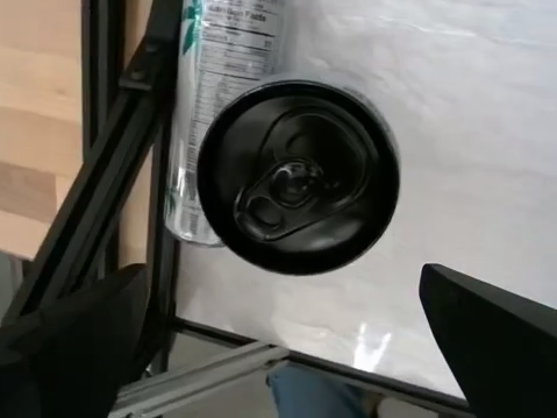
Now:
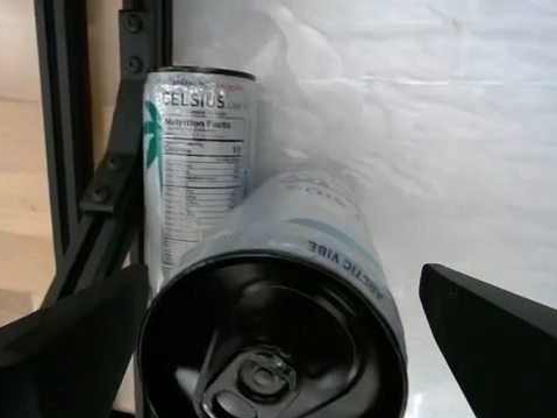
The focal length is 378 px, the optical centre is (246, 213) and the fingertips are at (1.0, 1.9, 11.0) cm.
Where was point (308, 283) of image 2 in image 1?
[334, 115]
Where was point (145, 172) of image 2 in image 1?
[181, 59]
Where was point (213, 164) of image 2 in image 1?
[245, 55]
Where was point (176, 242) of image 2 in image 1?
[202, 125]
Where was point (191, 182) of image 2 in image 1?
[223, 69]
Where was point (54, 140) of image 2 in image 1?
[90, 26]
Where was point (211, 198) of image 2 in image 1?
[239, 87]
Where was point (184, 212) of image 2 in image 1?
[214, 97]
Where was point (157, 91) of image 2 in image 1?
out of view
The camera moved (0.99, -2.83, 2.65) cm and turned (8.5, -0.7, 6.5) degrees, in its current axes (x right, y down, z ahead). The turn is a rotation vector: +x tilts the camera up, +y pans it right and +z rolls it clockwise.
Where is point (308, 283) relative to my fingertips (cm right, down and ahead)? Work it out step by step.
Match in image 1: (334, 115)
Lens distortion: small
Corrected for the turn = (334, 115) rotated by (-8.5, 0.7, -6.5) degrees = (328, 164)
Shift in y = 164 − 283 = -119 px
Pixels from centre = 164 − 213 = -49 px
Depth = (focal length × move down − pixels from centre × move ahead) ÷ shift = (378 × (-2.83) − (-49) × 2.65) ÷ (-119) = (-1069.74 − (-129.85)) ÷ (-119) = -939.89 ÷ (-119) = 7.9 cm
Right of the camera = (x − centre x) × depth ÷ focal length = (308 − 246) × 7.9 ÷ 378 = 1.3 cm
Down from the camera = (y − centre y) × depth ÷ focal length = (283 − 213) × 7.9 ÷ 378 = 1.5 cm
Offset = (right, down, depth) − fingertips = (1.3, 1.5, 7.9) − (1.0, 1.9, 11.0) = (0.3, -0.4, -3.1) cm
Between the fingers? maybe
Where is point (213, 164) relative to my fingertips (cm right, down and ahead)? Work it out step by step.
Match in image 1: (245, 55)
Lens distortion: small
Corrected for the turn = (245, 55) rotated by (-8.5, 0.7, -6.5) degrees = (236, 118)
Shift in y = 118 − 164 = -46 px
Pixels from centre = 118 − 213 = -95 px
Depth = (focal length × move down − pixels from centre × move ahead) ÷ shift = (378 × (-2.83) − (-95) × 2.65) ÷ (-46) = (-1069.74 − (-251.75)) ÷ (-46) = -817.99 ÷ (-46) = 17.8 cm
Right of the camera = (x − centre x) × depth ÷ focal length = (213 − 246) × 17.8 ÷ 378 = -1.6 cm
Down from the camera = (y − centre y) × depth ÷ focal length = (164 − 213) × 17.8 ÷ 378 = -2.3 cm
Offset = (right, down, depth) − fingertips = (-1.6, -2.3, 17.8) − (1.0, 1.9, 11.0) = (-2.6, -4.2, 6.8) cm
Between the fingers? no
